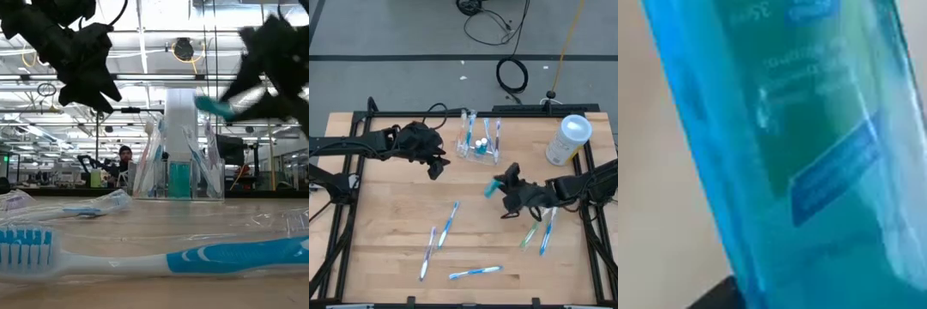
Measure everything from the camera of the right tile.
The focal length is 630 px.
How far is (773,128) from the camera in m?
0.08

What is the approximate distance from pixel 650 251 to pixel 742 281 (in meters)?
0.15

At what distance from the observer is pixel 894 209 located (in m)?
0.09

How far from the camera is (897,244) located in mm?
87

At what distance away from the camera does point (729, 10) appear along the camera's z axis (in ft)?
0.27

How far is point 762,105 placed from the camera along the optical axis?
8.3 centimetres

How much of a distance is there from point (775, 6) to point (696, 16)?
0.034 feet

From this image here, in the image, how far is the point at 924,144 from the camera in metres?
0.09

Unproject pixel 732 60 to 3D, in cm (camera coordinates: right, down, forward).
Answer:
(-0.5, -1.2, 8.2)

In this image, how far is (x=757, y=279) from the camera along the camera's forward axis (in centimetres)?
8.8

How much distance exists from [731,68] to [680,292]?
0.18 metres

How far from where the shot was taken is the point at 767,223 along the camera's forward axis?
0.281 feet

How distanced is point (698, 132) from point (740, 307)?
0.03 m

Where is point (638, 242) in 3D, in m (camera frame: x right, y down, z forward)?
(-0.049, 0.033, 0.231)

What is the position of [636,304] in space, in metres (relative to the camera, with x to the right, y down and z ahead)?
(-0.050, 0.055, 0.227)

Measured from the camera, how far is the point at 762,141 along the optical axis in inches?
3.29
